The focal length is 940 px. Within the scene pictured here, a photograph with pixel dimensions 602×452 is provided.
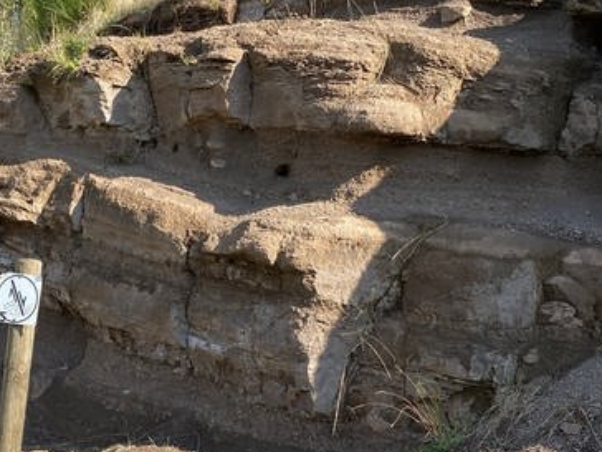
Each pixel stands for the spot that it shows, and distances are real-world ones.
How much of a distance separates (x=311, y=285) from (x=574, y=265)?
128 centimetres

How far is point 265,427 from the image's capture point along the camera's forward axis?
4885mm

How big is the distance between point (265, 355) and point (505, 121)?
5.94 ft

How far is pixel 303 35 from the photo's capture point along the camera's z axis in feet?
18.0

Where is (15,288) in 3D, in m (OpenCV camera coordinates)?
(-0.94, 0.21, 3.04)

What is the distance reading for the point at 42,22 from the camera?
7.74m

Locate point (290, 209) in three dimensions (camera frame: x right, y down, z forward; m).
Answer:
(-0.06, -0.09, 5.21)

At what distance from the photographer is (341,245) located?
4.86 meters

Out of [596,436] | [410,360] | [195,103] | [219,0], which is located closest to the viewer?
[596,436]

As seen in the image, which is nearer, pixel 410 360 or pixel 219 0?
pixel 410 360

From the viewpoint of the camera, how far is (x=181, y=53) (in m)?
5.78

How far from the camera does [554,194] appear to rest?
5.22 meters

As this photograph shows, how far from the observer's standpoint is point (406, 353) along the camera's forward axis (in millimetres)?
4744

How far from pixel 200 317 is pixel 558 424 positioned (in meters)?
1.96

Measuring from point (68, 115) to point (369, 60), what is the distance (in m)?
2.04

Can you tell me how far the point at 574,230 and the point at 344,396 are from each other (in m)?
1.46

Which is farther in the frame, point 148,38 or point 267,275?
point 148,38

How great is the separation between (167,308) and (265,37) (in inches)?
66.4

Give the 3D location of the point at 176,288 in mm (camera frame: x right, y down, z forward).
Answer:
(-704, 354, 5251)

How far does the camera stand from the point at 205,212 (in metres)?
5.29

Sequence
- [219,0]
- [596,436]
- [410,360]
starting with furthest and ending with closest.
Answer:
[219,0], [410,360], [596,436]

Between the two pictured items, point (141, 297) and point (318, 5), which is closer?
point (141, 297)

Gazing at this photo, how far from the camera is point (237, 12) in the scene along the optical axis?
6.72 metres
